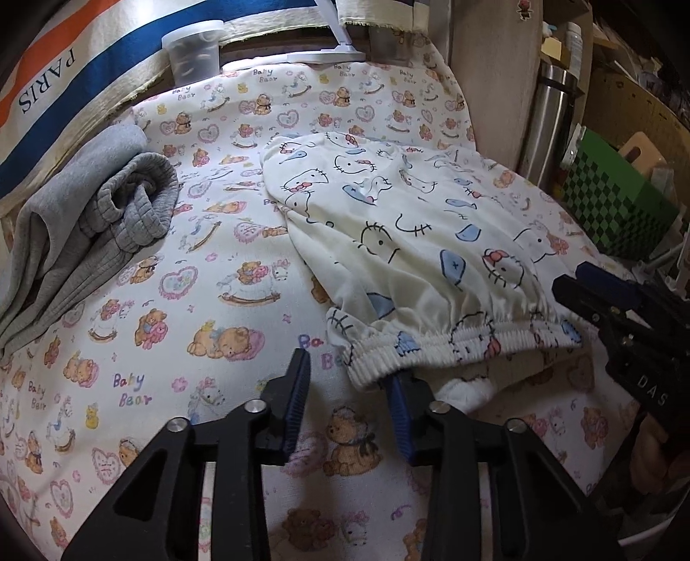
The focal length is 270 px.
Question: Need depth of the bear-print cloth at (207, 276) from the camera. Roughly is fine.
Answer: Its depth is about 0.18 m.

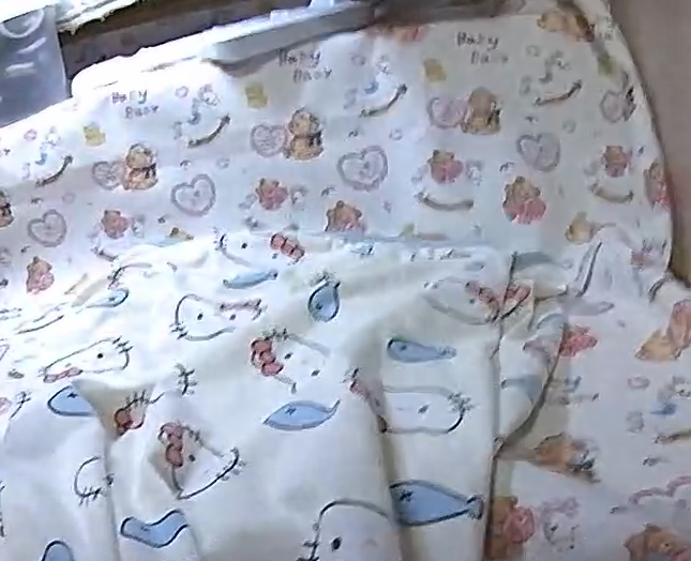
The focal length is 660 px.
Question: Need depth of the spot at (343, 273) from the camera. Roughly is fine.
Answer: Its depth is about 0.36 m.

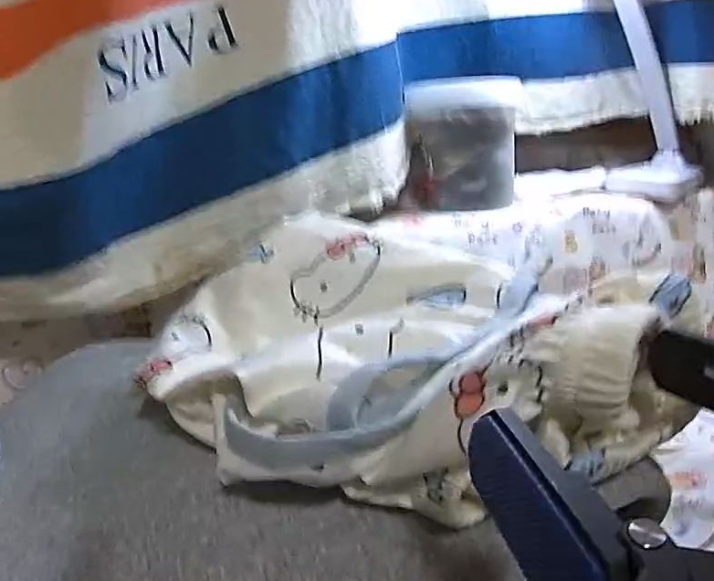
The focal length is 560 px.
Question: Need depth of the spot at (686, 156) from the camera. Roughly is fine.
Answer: Its depth is about 0.54 m.

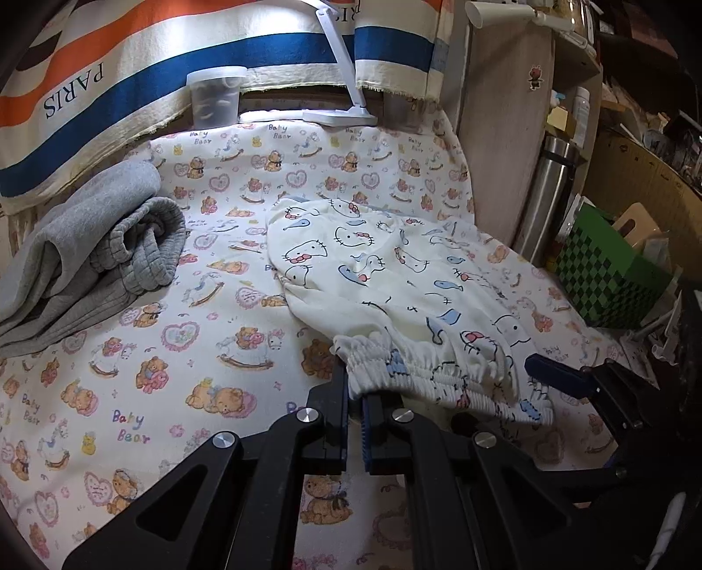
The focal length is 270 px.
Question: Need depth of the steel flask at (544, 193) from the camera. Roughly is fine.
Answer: Its depth is about 0.33 m.

